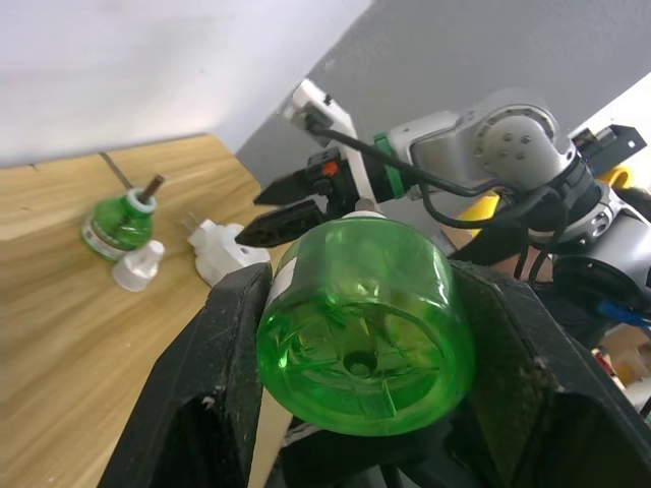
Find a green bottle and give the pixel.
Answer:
[362,324]

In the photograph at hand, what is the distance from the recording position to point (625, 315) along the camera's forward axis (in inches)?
11.91

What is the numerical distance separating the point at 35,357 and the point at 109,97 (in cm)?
19.9

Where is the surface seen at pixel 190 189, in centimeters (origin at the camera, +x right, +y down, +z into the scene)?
(-14.7, -5.6, 43.3)

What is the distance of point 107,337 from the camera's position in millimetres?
263

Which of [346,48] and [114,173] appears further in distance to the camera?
[346,48]

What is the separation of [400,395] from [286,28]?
0.474 m

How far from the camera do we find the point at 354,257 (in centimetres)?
8.1

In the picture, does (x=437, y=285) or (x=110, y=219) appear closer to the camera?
(x=437, y=285)

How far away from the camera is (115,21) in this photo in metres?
0.254

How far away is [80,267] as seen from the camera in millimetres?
275

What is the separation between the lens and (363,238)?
88mm

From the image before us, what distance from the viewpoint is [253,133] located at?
72.6cm

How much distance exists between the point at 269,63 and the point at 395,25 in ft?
0.783

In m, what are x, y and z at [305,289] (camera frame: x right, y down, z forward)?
(-0.004, 0.009, 0.075)

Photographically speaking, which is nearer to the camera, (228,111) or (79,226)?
(79,226)

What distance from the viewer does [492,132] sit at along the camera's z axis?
269mm

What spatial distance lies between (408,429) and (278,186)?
10.03 inches
